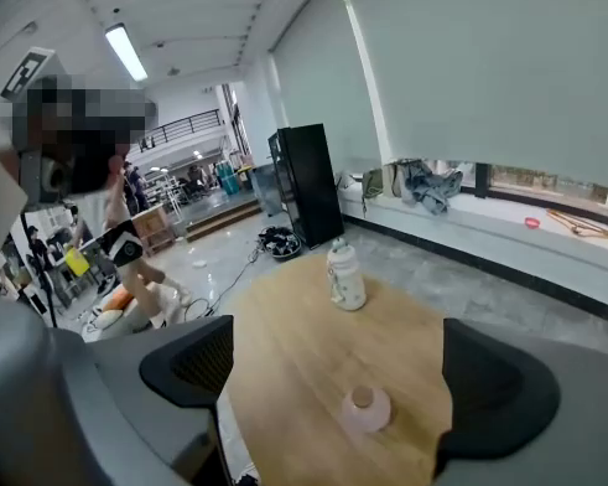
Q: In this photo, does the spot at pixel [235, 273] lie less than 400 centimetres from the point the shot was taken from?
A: Yes.
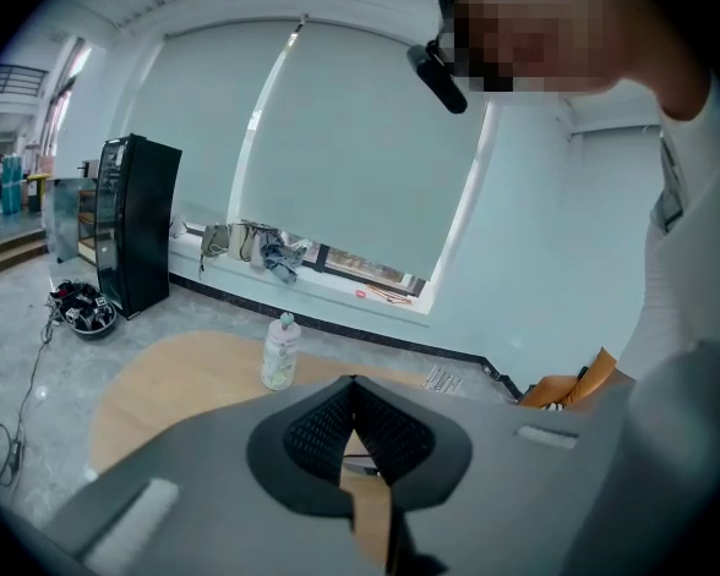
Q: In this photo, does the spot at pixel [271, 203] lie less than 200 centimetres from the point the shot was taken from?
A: Yes.
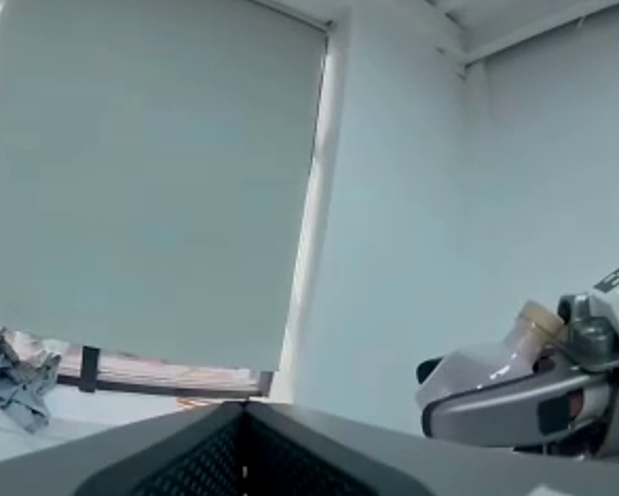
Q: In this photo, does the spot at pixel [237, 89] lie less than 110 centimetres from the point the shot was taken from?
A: No.
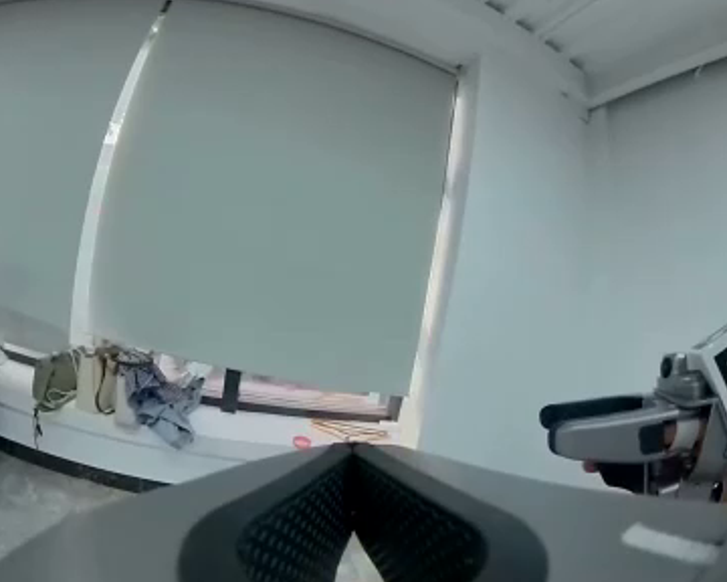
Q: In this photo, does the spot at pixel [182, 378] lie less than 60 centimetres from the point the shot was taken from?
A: No.
